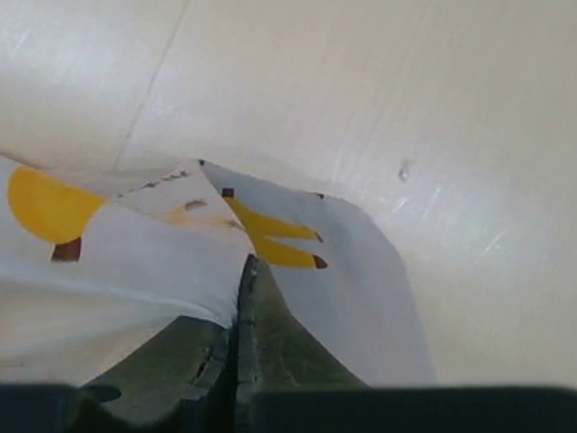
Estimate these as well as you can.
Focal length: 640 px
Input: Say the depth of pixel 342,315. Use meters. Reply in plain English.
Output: The distance from the camera to pixel 342,315 is 0.314 m.
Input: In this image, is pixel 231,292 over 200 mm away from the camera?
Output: No.
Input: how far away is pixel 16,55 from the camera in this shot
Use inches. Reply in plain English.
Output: Measured from the camera, pixel 16,55 is 12.3 in away.
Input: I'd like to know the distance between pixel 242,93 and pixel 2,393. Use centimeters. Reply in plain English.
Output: The distance separating pixel 242,93 and pixel 2,393 is roughly 29.6 cm.
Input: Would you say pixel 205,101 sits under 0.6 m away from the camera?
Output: Yes.
